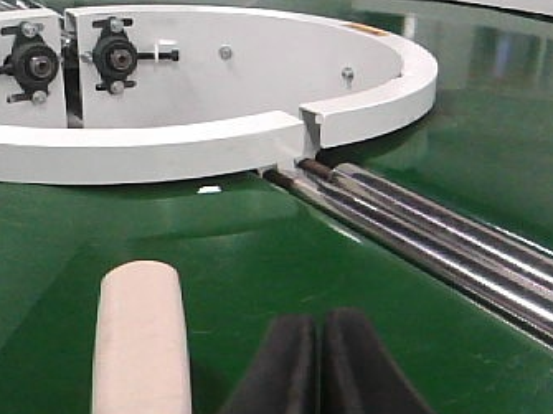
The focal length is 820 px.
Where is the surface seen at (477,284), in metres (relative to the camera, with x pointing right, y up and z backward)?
(0.131, -0.050, -0.528)

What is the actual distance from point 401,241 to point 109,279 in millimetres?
243

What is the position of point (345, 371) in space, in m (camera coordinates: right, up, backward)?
(0.008, -0.020, -0.099)

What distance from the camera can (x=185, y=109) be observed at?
1201 mm

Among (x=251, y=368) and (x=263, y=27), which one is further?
(x=263, y=27)

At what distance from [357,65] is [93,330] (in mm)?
692

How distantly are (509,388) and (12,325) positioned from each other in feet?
0.900

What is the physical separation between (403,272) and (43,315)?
0.743 ft

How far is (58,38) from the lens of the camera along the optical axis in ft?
3.605

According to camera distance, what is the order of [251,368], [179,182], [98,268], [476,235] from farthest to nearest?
[179,182] > [476,235] > [98,268] > [251,368]

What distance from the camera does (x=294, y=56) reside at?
3.774 feet

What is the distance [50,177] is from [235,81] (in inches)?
22.94

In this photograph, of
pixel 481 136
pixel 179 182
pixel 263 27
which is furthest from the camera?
pixel 263 27

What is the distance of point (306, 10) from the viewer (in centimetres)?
146.1

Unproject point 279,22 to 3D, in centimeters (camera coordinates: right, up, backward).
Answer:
(0.5, 26.6, -115.8)

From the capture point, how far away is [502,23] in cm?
141.2

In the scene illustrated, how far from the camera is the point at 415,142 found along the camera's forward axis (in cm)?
79.9

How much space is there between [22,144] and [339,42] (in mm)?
576

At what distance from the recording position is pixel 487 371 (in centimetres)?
44.1

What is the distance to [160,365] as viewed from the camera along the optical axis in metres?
0.340

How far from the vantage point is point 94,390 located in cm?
33.8

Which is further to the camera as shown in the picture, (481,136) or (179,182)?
(481,136)

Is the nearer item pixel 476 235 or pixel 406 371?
pixel 406 371
